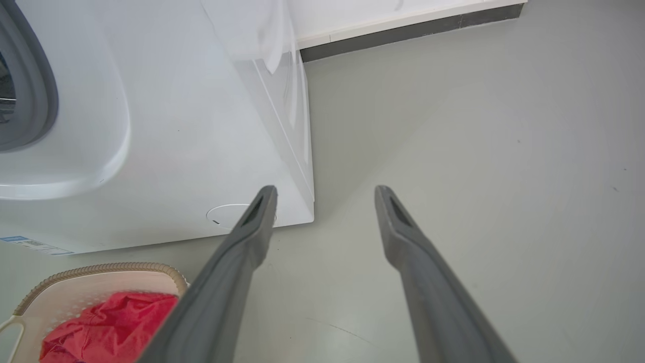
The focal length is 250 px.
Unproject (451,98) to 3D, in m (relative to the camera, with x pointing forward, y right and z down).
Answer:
(0.611, 0.325, -0.199)

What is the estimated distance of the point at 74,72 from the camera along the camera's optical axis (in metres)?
0.210

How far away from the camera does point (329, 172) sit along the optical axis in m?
0.561

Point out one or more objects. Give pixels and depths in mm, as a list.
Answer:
- dark baseboard (403, 29): 751 mm
- basket (101, 269): 349 mm

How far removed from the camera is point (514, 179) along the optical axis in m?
0.466

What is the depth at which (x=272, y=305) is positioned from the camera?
428mm

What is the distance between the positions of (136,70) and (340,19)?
68.6cm

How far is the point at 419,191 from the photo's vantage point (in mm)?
492

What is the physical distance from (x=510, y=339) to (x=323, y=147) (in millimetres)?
482

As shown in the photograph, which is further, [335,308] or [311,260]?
[311,260]

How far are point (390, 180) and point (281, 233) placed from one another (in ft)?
0.815

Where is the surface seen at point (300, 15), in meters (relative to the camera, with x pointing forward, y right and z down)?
(0.715, -0.059, -0.472)

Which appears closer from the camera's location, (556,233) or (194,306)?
(194,306)

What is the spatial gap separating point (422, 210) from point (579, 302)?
25.9 centimetres

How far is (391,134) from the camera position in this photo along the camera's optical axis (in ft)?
1.921

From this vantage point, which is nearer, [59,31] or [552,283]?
[59,31]

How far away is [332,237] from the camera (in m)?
0.474

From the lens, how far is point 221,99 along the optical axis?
221 mm
